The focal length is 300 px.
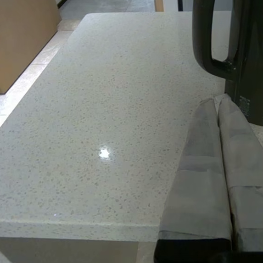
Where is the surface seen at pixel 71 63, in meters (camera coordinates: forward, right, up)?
(0.656, -0.121, 0.142)

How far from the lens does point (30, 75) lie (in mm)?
2631

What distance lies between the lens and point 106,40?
2.354ft

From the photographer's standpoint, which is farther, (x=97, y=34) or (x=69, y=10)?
(x=69, y=10)

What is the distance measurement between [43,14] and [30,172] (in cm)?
291.4

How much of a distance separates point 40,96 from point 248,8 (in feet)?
1.301

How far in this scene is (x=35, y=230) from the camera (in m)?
0.385

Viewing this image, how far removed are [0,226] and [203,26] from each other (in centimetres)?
34.1

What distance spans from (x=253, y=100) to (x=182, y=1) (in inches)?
72.06

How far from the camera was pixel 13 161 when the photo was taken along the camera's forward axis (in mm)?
469

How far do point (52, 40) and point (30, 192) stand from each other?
9.820 feet

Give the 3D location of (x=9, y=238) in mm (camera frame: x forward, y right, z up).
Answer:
(430, -156, -141)

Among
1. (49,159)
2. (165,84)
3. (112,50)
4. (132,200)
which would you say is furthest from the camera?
(112,50)

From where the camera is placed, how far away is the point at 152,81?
0.563 m

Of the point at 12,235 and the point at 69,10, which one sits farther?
the point at 69,10

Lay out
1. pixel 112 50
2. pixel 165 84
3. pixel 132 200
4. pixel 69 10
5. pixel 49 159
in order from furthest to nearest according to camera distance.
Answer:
pixel 69 10
pixel 112 50
pixel 165 84
pixel 49 159
pixel 132 200

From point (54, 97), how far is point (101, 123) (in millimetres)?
124

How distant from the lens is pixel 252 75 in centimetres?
38.3

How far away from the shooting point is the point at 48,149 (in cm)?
47.5

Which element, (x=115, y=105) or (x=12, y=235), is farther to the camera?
(x=115, y=105)

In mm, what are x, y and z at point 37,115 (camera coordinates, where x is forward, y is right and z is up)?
(540, -154, 27)

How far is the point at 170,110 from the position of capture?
493 mm

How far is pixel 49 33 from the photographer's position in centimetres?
317.3
